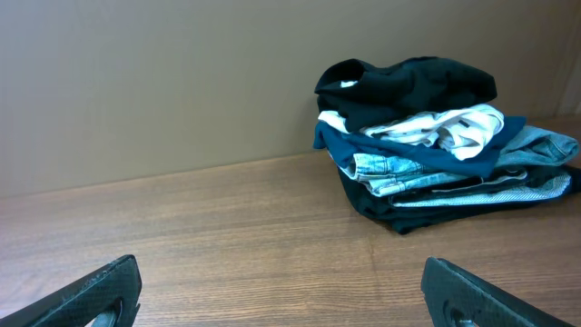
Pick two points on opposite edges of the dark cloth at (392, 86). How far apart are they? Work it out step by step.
True size ≈ 21.7 cm
Endpoints: (318, 102), (475, 69)
Size in pixels = sqrt((475 - 318)^2 + (102 - 69)^2) = 160 px
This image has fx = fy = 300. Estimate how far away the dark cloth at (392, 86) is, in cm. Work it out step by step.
Depth = focal length * true size / size in pixels = 300 * 21.7 / 160 = 40.7 cm
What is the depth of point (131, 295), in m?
0.089
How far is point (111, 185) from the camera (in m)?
0.662
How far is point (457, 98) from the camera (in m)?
0.394
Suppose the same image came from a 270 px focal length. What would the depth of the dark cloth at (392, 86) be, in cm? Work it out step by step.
Depth = focal length * true size / size in pixels = 270 * 21.7 / 160 = 36.6 cm
